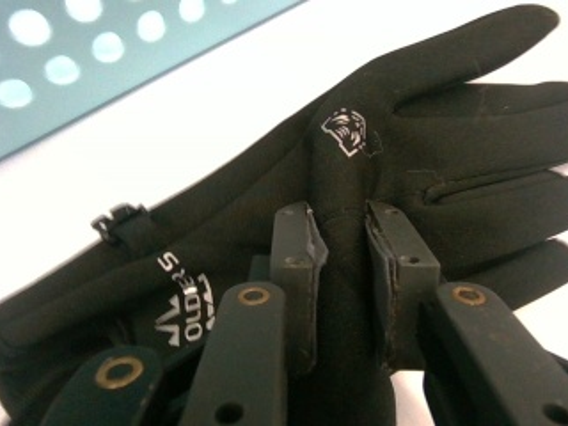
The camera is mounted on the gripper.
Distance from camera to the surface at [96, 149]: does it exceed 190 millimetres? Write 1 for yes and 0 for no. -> 0
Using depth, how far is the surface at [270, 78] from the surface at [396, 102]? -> ~49 millimetres.
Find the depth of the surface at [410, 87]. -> ~117 millimetres.
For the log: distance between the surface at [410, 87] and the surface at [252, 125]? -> ~53 millimetres.
